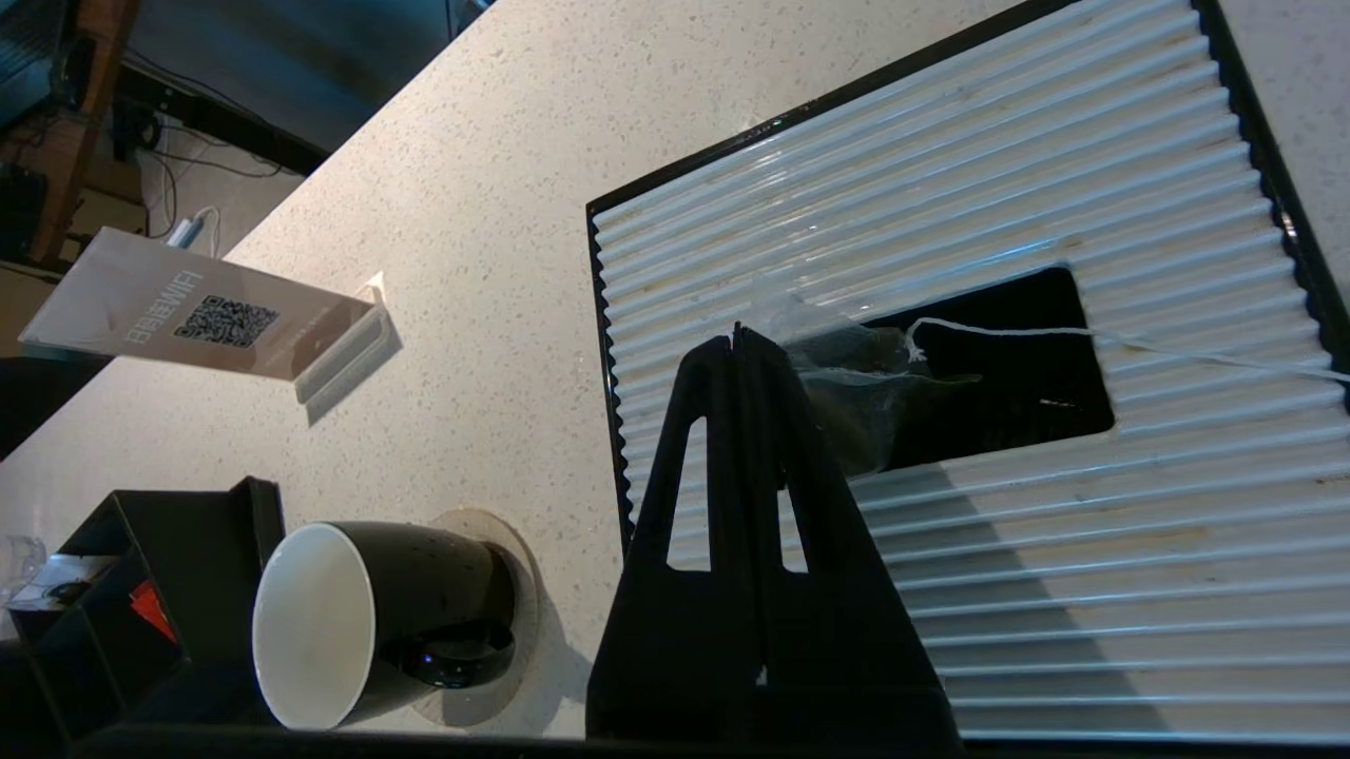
Prompt: What's your best estimate of how long the cup @ (386,597) is?
Response: 11.9 cm

Prompt: For a two-finger grasp, how wide is the cup @ (386,597)?
Response: 8.1 cm

Prompt: Tell me the distance from the viewpoint to the cup @ (386,597).
Response: 28.6 cm

